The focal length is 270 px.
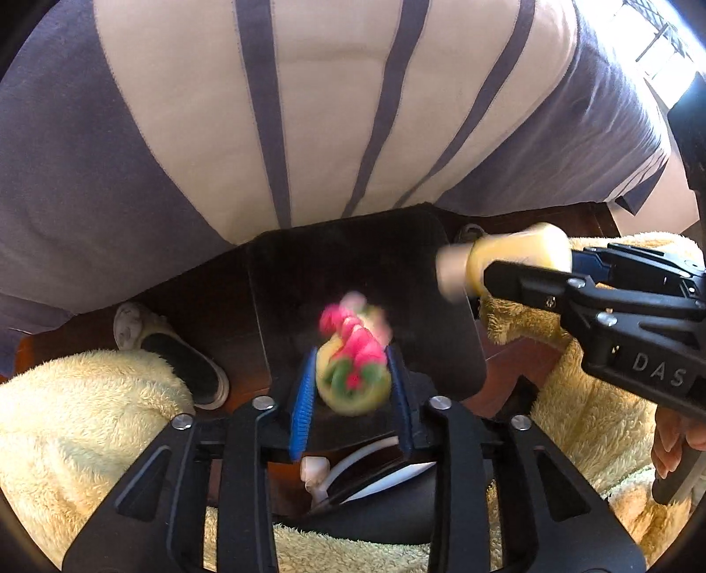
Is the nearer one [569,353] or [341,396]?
[341,396]

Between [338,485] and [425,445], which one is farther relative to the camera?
[338,485]

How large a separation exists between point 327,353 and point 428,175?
5.76 inches

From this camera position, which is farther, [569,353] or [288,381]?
[569,353]

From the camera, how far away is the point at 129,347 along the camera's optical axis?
28.8 cm

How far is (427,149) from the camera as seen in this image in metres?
0.144

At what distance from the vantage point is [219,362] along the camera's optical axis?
39.5cm

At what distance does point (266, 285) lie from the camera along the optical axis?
221 millimetres

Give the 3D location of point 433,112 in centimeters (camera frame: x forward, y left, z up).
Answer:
(11.2, -3.9, 8.5)

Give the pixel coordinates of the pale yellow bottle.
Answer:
(512, 255)

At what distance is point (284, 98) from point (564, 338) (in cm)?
36.9

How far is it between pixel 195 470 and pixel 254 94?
4.70 inches

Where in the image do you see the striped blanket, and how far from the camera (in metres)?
(308, 110), 0.092 metres

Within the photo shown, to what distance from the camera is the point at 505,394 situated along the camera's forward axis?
0.474 meters

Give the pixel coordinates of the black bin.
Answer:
[375, 282]

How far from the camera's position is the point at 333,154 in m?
0.127

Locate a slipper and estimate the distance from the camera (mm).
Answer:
[176, 352], 326 mm

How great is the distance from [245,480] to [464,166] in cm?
21.9

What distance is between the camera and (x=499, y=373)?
48.2 centimetres

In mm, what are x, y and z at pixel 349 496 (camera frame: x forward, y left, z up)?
(221, 5, -222)

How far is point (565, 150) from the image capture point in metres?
0.155
